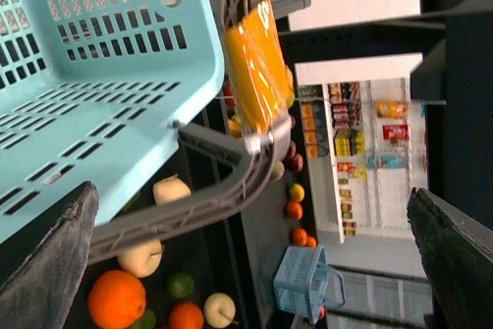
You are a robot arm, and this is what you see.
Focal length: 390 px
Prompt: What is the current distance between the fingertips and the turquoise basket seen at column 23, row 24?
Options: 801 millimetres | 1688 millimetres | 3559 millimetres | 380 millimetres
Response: 380 millimetres

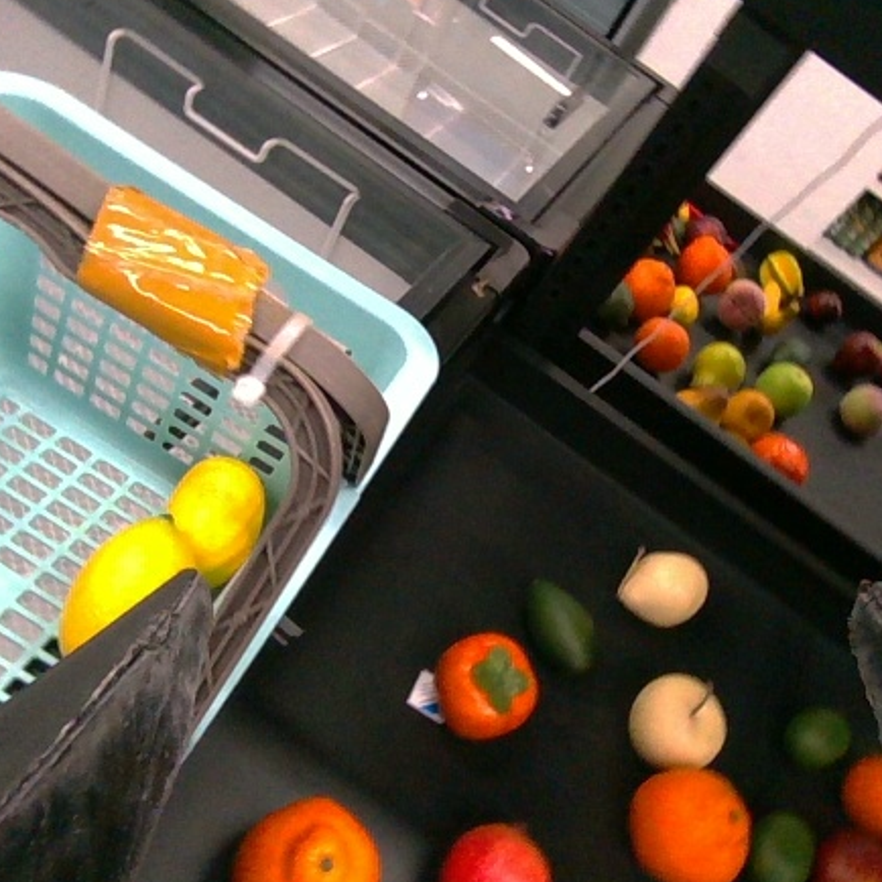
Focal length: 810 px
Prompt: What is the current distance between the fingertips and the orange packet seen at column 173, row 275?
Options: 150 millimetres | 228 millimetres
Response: 150 millimetres

